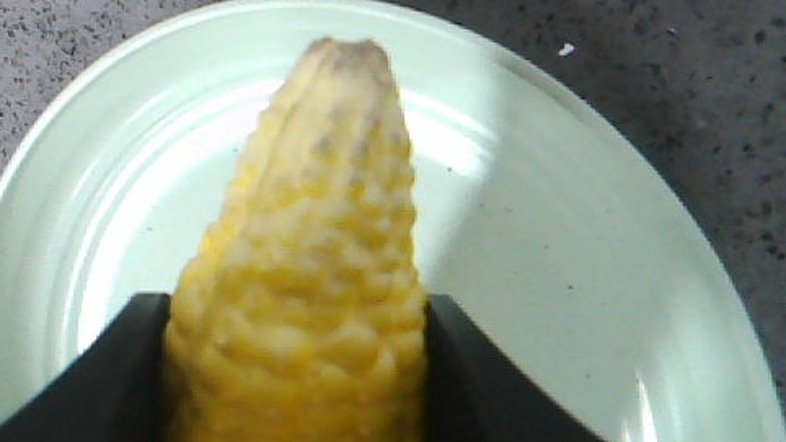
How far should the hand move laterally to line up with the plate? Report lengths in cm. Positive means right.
+5.3
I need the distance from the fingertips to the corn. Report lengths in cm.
2.1
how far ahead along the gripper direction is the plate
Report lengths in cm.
4.7
